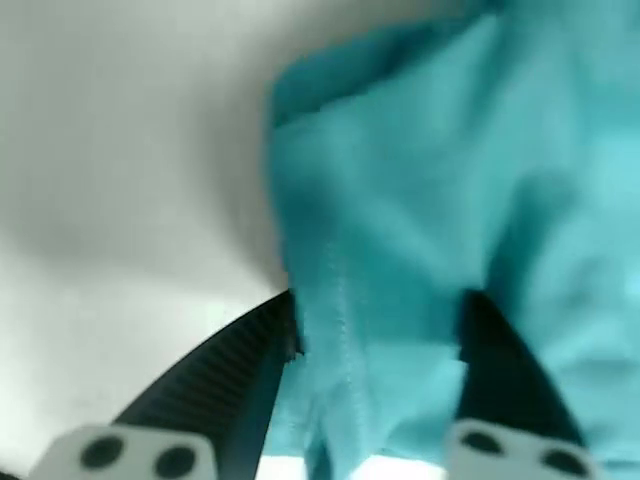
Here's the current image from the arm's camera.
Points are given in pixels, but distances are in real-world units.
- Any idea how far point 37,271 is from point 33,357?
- roughly 1.4 in
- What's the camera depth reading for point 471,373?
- roughly 3.7 in
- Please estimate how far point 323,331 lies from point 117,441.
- roughly 2.4 in
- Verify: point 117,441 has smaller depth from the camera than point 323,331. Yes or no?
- yes
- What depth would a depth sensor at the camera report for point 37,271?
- roughly 4.8 in
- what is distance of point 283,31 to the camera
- roughly 3.4 in
